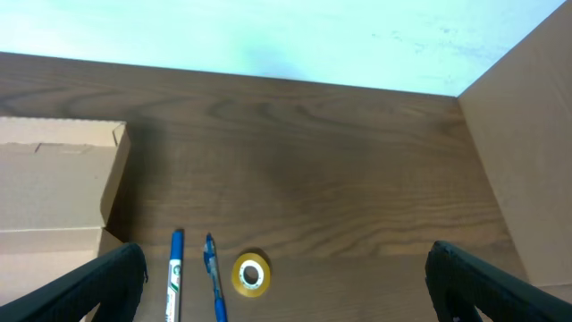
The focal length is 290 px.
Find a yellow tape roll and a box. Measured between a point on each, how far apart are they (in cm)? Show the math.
Yellow tape roll: at (251, 286), depth ≈ 39.6 cm
Box: at (63, 155), depth ≈ 37.7 cm
Difference across the image ≈ 30.4 cm
Depth difference = 39.6 - 37.7 = 1.9 cm
Straight-line distance = √(difference across the image² + depth difference²) = √(30.4² + 1.9²) = 30.5 cm
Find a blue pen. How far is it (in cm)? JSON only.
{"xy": [209, 254], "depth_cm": 41.5}
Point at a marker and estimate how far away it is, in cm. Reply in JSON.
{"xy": [175, 262], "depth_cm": 39.4}
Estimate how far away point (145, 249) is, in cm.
40.5
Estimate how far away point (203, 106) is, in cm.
53.0
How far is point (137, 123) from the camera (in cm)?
49.0
